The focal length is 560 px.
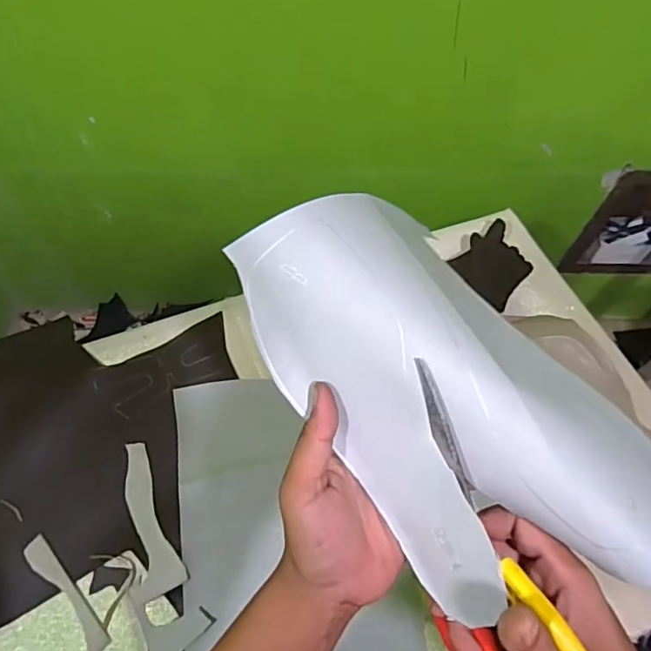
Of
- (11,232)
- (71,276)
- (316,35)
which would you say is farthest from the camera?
(71,276)

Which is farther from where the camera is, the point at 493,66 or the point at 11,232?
the point at 11,232

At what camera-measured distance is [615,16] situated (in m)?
0.910

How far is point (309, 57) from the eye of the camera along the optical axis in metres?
0.903

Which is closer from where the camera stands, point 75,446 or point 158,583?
point 158,583

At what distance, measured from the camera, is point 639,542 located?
12.72 inches

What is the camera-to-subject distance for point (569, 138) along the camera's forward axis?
1.133m

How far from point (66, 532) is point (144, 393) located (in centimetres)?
20.4

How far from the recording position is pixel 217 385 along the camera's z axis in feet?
2.530

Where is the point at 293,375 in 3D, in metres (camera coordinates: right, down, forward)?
(-0.022, 0.030, 0.354)

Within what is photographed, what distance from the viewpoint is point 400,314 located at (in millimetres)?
333

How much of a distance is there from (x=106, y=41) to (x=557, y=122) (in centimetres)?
84.4

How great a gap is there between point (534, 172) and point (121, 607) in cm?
108.8

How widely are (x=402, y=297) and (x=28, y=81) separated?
930 mm

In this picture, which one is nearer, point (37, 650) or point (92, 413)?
point (37, 650)

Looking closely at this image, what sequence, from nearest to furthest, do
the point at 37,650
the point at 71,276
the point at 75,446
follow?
the point at 37,650 → the point at 75,446 → the point at 71,276

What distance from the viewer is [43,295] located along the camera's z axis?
1532 mm

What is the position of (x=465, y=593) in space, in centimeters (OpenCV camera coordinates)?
(7.4, 14.5, 32.7)

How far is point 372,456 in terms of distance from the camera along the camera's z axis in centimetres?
35.3

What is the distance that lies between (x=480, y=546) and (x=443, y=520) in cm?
2.3

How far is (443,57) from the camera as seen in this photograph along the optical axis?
3.090ft

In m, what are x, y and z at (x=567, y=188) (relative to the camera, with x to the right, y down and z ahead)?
(0.511, -0.299, 1.240)

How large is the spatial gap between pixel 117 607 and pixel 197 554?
0.364 feet
